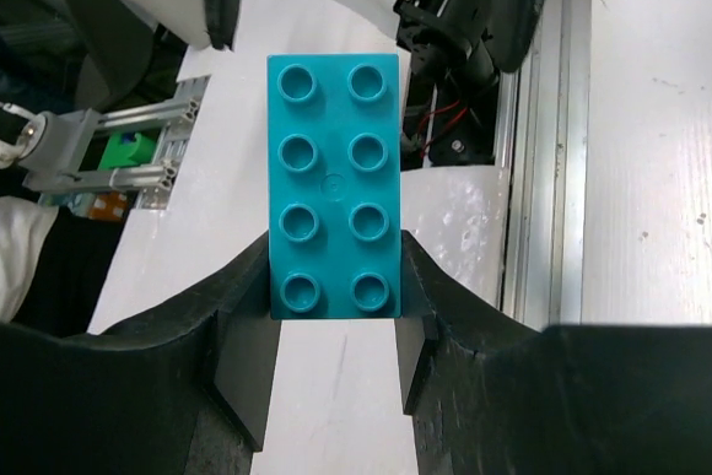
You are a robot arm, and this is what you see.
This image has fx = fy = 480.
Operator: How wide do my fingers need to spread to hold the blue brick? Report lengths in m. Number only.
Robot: 0.030
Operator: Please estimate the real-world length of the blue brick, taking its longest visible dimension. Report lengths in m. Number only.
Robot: 0.061
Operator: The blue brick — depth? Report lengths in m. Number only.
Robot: 0.111
